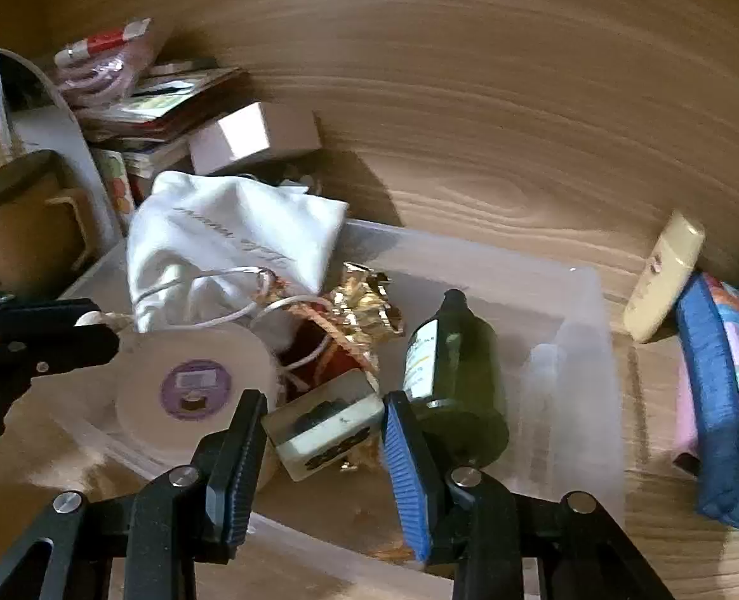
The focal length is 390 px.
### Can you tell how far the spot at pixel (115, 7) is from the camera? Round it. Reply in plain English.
The estimated depth of the spot at pixel (115, 7) from the camera is 0.24 meters.

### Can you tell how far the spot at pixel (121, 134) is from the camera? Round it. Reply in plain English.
The estimated depth of the spot at pixel (121, 134) from the camera is 0.22 meters.

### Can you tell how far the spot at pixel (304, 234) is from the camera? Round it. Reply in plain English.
The estimated depth of the spot at pixel (304, 234) from the camera is 0.20 meters.

